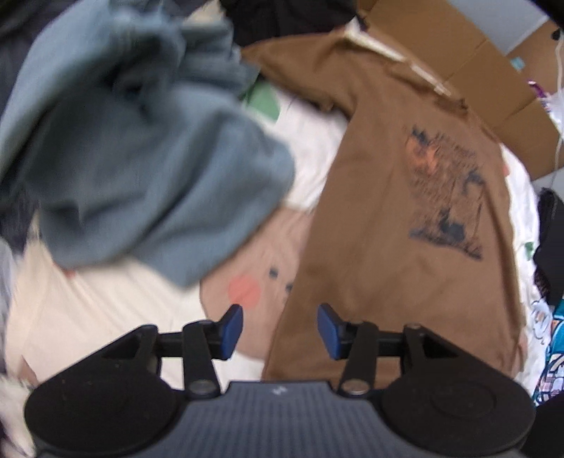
further back: pixel (121, 176) or pixel (333, 73): pixel (333, 73)
pixel (231, 196)-pixel (288, 149) closer to camera: pixel (231, 196)
pixel (329, 375) range from camera: 292 mm
distance pixel (88, 268) to pixel (333, 73): 491 mm
est. distance pixel (288, 149) to pixel (231, 196): 116 mm
pixel (88, 268) depth estimate: 254 mm
pixel (188, 81) camera range: 256 mm
